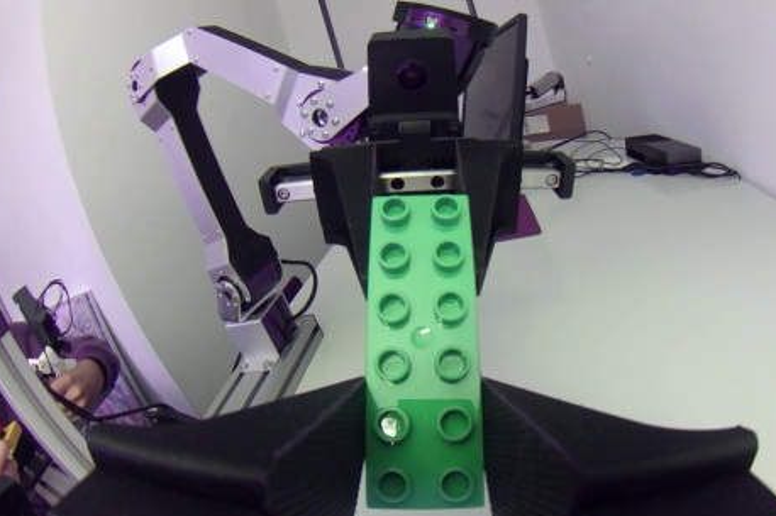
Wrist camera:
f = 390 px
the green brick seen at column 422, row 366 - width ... 3 cm
